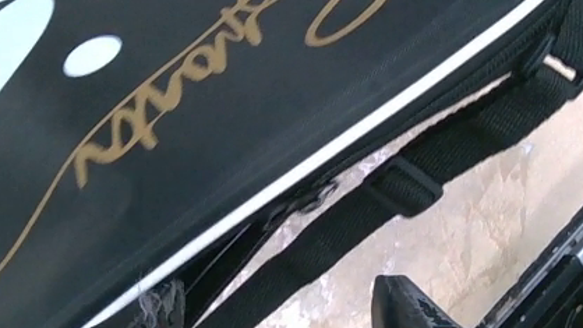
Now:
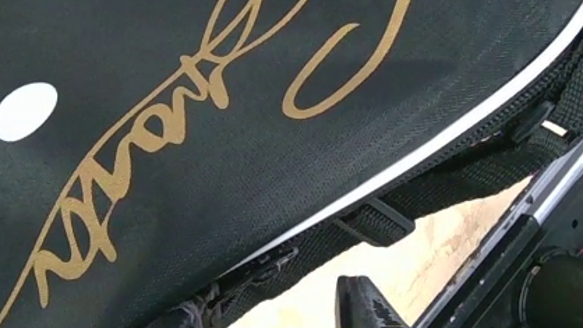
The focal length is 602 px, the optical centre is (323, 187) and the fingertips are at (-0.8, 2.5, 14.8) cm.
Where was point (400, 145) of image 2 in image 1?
[414, 68]
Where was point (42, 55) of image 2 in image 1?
[107, 16]
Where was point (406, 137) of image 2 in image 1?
[418, 60]
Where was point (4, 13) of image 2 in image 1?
out of view
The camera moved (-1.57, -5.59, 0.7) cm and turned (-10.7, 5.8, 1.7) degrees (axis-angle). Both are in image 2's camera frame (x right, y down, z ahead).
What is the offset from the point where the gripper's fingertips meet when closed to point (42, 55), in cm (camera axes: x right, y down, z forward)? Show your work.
Same point in image 1: (107, 16)
Lens distortion: small
Corrected for the turn = (107, 16) rotated by (10.7, -5.8, -1.7) degrees = (8, -117)
Disparity in y = -117 - 55 = -172 px
Pixels from centre = -117 - 187 = -304 px
Depth = (focal length × move down - pixels from centre × move ahead) / disparity = (602 × (-5.59) - (-304) × 0.7) / (-172) = (-3365.18 - (-212.8)) / (-172) = -3152.38 / (-172) = 18.3 cm
Right of the camera = (x - centre x) × depth / focal length = (42 - 323) × 18.3 / 602 = -8.5 cm
Down from the camera = (y - centre y) × depth / focal length = (55 - 187) × 18.3 / 602 = -4.0 cm
From the fingertips = (right, down, depth) - fingertips = (-8.5, -4.0, 18.3) - (-0.8, 2.5, 14.8) = (-7.7, -6.5, 3.5) cm
Is that point where the fingertips would close? no
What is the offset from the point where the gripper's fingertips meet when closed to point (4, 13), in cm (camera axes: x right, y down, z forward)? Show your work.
Same point in image 1: out of view, so can't triangulate
Depth by eye ≈ 18.8 cm
Right of the camera ≈ -10.1 cm
Down from the camera ≈ -5.5 cm
From the fingertips = (right, down, depth) - fingertips = (-10.1, -5.5, 18.8) - (-0.8, 2.5, 14.8) = (-9.3, -8.0, 4.0) cm
Is that point where the fingertips would close? no
